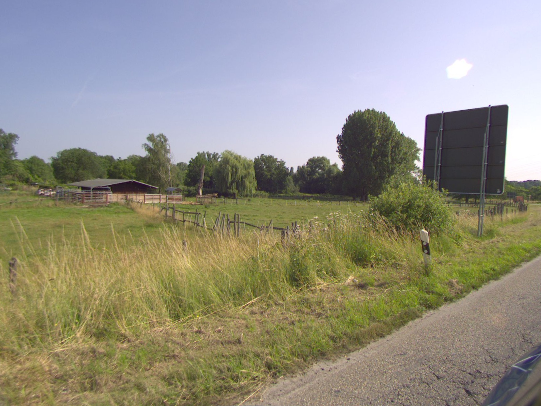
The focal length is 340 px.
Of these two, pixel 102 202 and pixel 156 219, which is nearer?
pixel 156 219

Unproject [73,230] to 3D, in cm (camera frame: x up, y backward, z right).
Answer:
(-163, -2005, -1211)

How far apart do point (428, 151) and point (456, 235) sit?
4.93 meters

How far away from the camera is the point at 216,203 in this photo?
213 ft

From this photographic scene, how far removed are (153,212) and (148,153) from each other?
4193cm

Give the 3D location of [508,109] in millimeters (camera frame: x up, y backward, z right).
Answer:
(3524, -13592, 9264)

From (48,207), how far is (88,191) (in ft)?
25.5

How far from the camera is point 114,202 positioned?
164ft

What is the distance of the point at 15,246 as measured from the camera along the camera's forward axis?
51.0 feet

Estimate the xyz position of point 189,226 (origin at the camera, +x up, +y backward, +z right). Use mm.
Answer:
(-1716, -25086, -6144)

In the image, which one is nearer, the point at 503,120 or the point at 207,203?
the point at 503,120

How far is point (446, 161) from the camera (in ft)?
49.7

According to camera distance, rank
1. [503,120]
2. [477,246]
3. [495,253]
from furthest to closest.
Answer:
[503,120] → [477,246] → [495,253]

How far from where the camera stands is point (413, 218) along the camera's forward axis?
10.7 meters

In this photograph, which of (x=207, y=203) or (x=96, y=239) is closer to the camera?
(x=96, y=239)

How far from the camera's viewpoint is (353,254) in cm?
830

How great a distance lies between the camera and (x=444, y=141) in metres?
15.2

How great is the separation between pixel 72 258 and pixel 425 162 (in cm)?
1530

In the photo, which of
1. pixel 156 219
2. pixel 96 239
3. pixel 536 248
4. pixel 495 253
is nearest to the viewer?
pixel 495 253

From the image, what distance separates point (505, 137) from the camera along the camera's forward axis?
44.6 feet

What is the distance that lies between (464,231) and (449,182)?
3394 mm

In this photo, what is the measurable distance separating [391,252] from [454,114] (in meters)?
9.32

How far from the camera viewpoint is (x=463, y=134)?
14733mm
